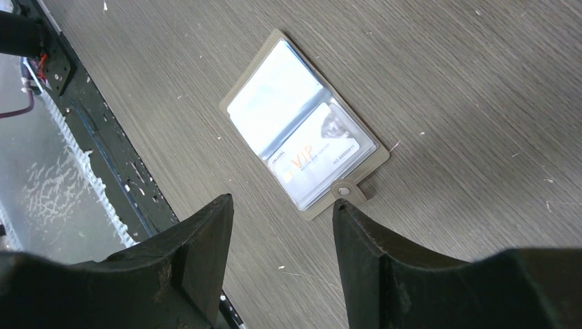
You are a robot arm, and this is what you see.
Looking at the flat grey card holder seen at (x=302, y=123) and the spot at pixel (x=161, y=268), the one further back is the flat grey card holder seen at (x=302, y=123).
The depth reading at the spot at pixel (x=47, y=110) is fifty-two centimetres.
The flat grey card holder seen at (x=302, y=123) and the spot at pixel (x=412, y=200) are twelve centimetres apart.
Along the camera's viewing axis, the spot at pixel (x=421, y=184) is twenty-four centimetres out.
